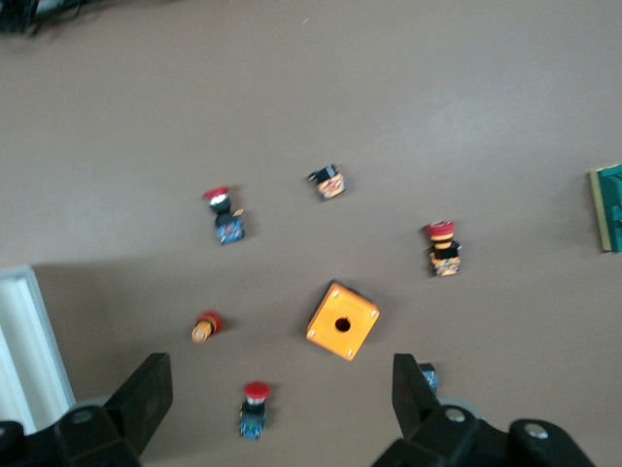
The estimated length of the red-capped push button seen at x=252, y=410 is 8 cm.
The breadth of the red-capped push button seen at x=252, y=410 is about 4 cm.
